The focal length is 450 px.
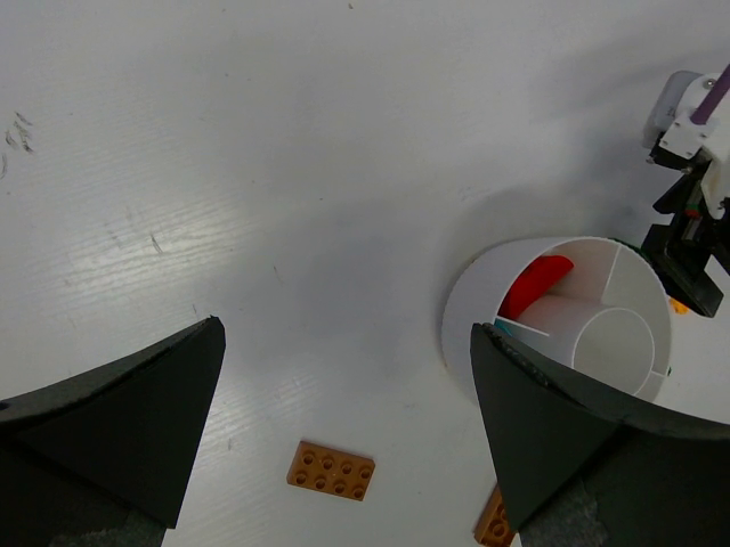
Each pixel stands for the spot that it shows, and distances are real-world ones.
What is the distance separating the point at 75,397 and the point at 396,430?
314 millimetres

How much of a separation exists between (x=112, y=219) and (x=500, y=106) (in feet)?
1.019

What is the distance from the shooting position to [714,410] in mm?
454

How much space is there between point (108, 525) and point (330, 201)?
0.277 m

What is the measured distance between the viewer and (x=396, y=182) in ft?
1.154

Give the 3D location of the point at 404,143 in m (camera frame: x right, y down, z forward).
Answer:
(0.032, -0.105, 0.351)

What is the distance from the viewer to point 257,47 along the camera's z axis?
319 millimetres

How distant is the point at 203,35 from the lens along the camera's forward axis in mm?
310

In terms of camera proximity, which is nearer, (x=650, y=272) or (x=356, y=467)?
(x=650, y=272)

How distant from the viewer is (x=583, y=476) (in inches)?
2.94

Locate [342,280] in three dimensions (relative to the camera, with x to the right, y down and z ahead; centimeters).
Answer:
(-1.6, 0.4, 34.7)

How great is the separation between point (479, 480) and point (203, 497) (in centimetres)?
23.0

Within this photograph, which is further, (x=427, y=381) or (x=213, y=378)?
(x=427, y=381)

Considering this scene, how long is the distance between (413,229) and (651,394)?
211 mm

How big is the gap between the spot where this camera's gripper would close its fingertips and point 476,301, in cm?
18.3

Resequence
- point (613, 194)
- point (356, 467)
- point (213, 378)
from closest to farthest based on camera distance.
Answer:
point (213, 378), point (356, 467), point (613, 194)

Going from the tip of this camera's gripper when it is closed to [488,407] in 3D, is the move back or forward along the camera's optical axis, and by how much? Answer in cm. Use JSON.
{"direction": "back", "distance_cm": 1.9}

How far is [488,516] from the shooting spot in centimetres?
38.7

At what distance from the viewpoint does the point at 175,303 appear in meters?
0.318

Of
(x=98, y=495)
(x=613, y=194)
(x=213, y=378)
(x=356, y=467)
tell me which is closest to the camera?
(x=98, y=495)

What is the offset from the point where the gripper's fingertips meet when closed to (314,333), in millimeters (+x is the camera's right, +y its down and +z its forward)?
(-32, 26, 195)

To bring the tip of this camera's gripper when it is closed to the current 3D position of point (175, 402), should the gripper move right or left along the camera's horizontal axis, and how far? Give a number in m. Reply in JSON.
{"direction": "left", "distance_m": 0.042}

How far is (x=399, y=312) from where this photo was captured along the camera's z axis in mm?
360

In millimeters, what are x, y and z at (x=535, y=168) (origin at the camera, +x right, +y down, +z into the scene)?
(148, -93, 382)

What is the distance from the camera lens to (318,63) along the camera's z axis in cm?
33.1

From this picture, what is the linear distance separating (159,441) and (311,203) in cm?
25.1
